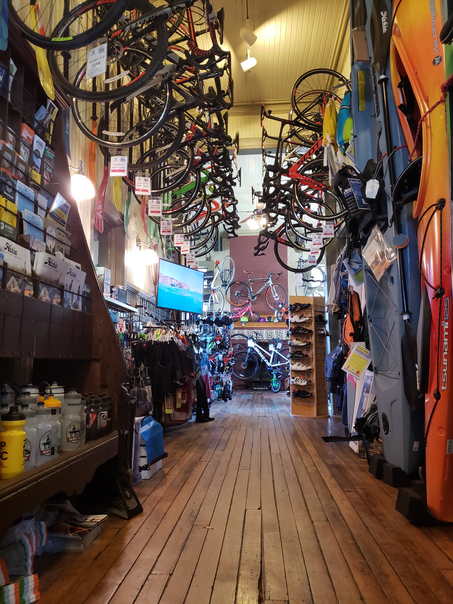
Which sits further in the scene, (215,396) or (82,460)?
(215,396)

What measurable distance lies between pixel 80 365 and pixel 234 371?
9893mm

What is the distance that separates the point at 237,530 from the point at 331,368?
337cm

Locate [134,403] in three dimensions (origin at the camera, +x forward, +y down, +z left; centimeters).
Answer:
(249, 64, 58)

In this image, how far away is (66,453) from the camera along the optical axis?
6.21ft

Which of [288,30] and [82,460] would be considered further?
[288,30]

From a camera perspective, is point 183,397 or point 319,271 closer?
point 183,397

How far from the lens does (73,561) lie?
1.78 meters

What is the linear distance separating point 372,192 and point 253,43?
355 cm

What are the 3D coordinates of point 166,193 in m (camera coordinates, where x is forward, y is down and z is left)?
(6.21, -1.71, 0.94)

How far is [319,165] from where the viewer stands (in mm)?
5879

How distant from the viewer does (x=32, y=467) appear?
1632mm

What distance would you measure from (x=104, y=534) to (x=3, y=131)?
2226mm

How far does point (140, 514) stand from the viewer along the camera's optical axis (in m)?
2.37

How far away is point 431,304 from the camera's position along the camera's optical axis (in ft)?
7.15

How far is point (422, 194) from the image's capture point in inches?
90.7

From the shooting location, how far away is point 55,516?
6.53ft

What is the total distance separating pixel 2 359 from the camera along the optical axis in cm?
217

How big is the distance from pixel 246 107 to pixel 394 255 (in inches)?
227

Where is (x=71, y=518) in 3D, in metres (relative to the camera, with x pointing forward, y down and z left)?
(2.07, 1.14, 0.81)

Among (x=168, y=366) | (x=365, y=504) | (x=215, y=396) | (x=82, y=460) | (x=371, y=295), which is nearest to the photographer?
(x=82, y=460)

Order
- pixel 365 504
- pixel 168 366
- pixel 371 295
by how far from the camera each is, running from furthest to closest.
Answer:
pixel 168 366 → pixel 371 295 → pixel 365 504

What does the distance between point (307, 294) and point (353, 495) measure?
424 inches
